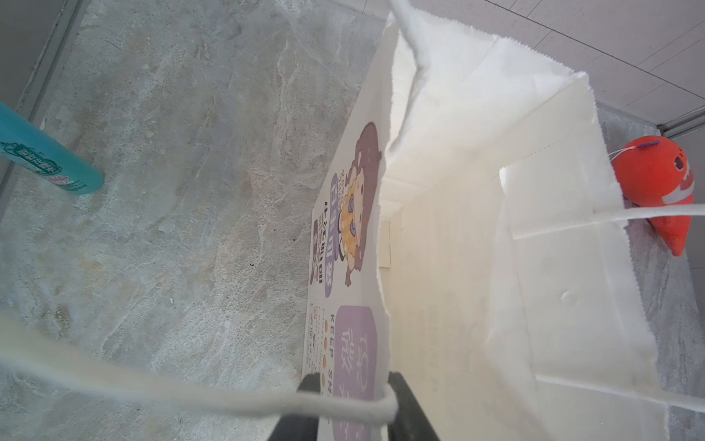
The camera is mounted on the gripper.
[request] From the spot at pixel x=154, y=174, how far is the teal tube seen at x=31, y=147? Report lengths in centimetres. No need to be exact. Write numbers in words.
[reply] ten centimetres
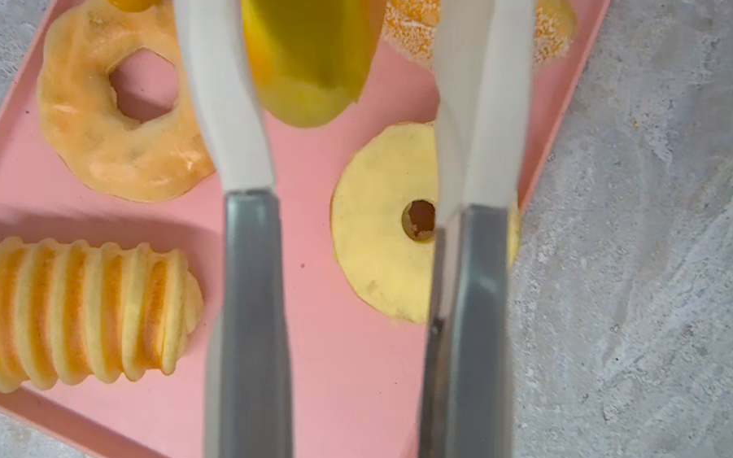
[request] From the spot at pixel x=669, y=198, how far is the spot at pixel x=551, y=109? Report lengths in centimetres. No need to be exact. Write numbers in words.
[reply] eight centimetres
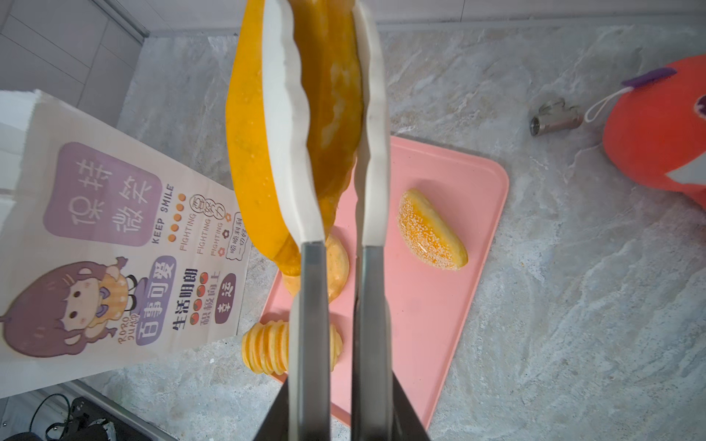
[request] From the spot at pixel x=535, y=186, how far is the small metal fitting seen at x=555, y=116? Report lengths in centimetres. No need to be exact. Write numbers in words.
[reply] eight centimetres
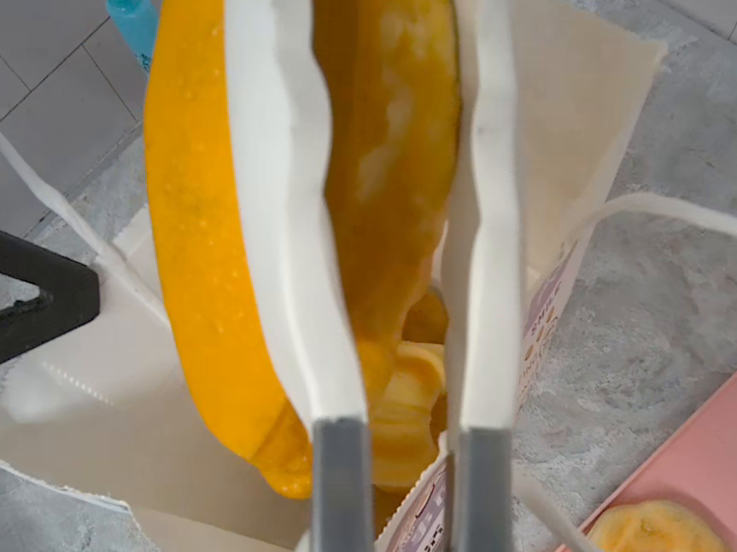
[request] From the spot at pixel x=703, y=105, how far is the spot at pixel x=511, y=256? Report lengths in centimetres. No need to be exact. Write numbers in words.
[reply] fifty-two centimetres
